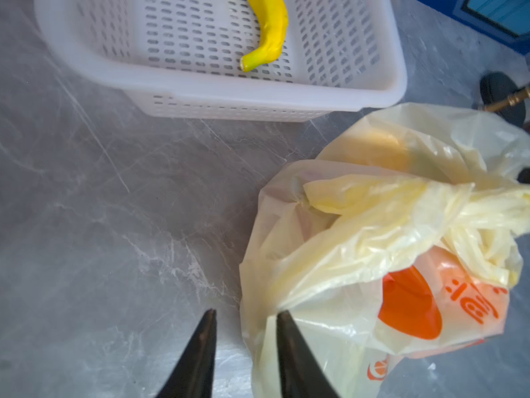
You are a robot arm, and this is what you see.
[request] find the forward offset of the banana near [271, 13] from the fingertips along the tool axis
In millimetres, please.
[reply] 257 mm
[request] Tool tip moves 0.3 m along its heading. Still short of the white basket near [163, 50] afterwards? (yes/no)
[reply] No
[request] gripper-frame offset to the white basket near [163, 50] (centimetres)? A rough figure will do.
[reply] 9 cm left, 11 cm up and 21 cm forward
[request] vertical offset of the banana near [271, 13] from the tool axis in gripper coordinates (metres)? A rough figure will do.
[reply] 0.15 m up
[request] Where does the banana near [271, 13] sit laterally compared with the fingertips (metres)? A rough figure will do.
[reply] 0.03 m right
